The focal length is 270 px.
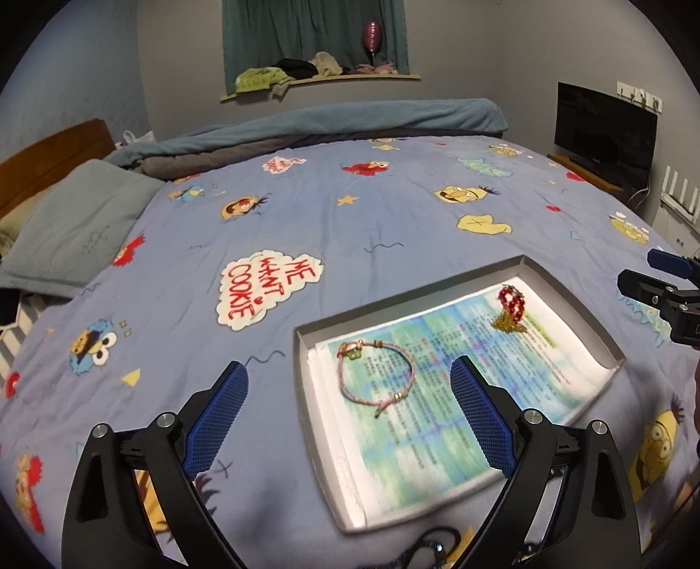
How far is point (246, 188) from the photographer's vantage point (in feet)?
2.147

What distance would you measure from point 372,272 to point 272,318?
0.141m

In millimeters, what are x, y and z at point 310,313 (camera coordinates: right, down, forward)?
(-45, 28, 308)

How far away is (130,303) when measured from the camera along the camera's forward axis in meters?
0.337

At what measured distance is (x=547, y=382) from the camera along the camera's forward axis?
19.8 centimetres

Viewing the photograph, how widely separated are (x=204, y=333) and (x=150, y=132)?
75.98 inches

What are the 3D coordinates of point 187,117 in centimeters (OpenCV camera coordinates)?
(-130.3, -137.8, 153.8)

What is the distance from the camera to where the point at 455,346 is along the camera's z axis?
251 mm

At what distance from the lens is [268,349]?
273 mm

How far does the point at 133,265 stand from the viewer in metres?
0.416

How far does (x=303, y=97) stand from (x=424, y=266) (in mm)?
2055

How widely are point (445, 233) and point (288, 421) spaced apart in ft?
1.138

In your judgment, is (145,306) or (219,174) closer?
(145,306)

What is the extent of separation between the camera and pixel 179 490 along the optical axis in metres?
0.040

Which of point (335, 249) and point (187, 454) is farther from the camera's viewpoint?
point (335, 249)

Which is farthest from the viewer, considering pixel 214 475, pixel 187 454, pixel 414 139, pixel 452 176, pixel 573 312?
pixel 414 139

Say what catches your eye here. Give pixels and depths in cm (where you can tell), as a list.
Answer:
- rolled blue blanket [350, 117]: 93.8 cm
- grey pillow [78, 228]
- window sill [315, 80]
- shallow grey box [303, 394]: 21.0 cm
- pink cord bracelet [412, 370]
- dark beaded strand [432, 542]

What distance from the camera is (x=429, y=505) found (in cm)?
14.4
